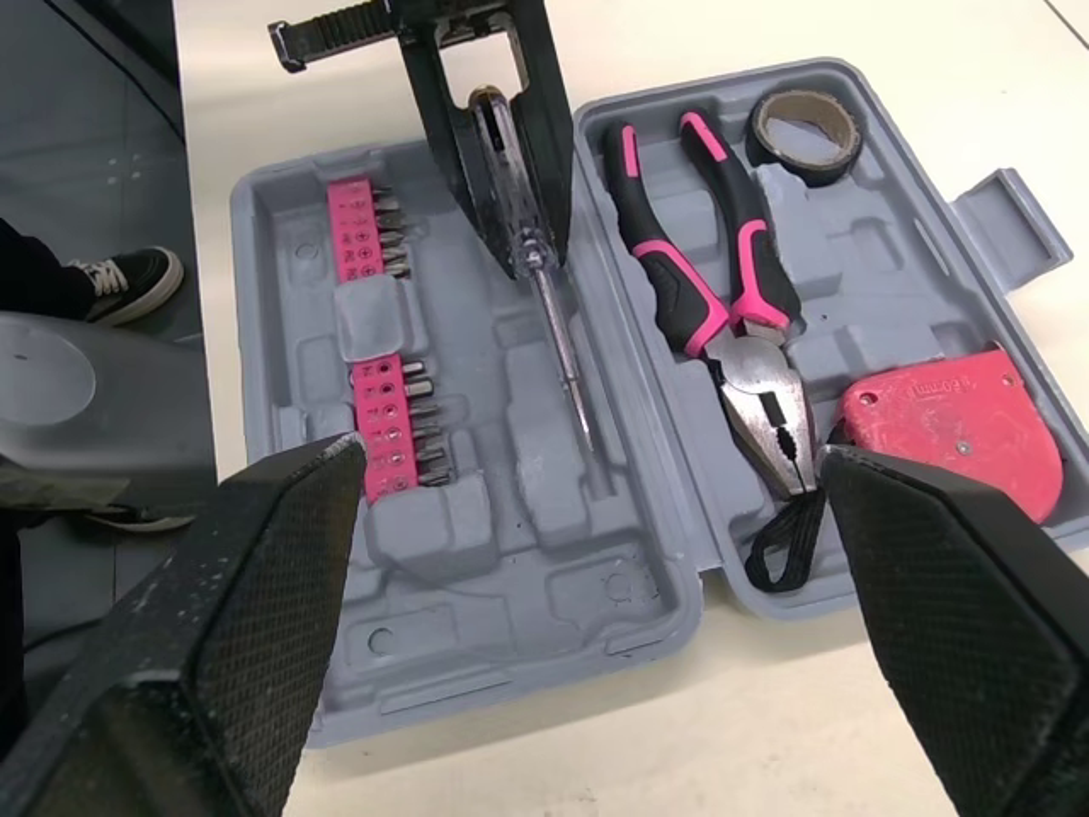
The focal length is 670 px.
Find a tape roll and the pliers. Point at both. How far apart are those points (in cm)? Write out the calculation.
Tape roll: pixel (803, 131), depth ~ 25.6 cm
Pliers: pixel (739, 341), depth ~ 21.5 cm
Difference across the image ~ 9.5 cm
Depth difference = 25.6 - 21.5 = 4.1 cm
Total distance = sqrt(difference across the image**2 + depth difference**2) = sqrt(9.5**2 + 4.1**2) = 10.3 cm
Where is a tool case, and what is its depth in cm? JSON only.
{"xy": [504, 582], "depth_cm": 19.5}
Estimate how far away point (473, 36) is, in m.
0.193
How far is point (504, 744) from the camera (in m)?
0.185
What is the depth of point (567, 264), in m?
0.227
